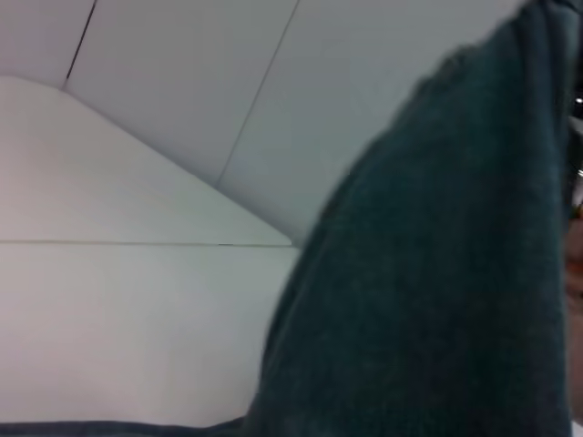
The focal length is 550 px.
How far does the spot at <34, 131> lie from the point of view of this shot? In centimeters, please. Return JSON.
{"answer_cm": 69}
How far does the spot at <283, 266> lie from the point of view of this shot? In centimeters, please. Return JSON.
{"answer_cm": 63}
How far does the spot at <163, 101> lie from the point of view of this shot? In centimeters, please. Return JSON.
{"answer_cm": 91}
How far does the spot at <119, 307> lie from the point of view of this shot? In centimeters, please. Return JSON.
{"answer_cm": 38}
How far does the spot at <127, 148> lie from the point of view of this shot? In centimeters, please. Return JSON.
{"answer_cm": 83}
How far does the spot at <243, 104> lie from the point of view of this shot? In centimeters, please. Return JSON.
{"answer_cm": 84}
